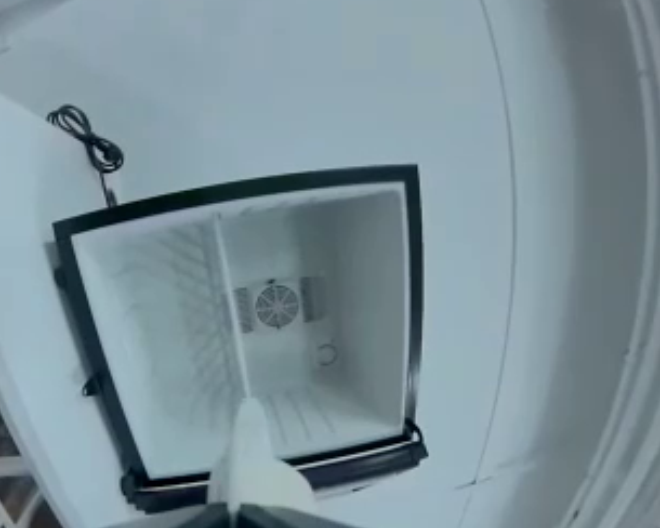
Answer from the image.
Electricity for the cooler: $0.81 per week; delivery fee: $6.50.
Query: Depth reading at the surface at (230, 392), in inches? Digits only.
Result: 23.3
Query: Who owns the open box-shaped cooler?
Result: The photo can't tell me that.
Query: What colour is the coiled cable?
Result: The coiled cable is black.
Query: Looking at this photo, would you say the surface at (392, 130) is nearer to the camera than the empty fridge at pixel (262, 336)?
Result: No
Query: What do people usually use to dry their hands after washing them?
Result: A towel
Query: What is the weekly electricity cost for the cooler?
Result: $0.81 per week
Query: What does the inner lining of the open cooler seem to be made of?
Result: It seems to be made of smooth moulded plastic.
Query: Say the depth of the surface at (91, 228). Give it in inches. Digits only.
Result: 12.5
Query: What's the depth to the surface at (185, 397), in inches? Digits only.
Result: 22.2
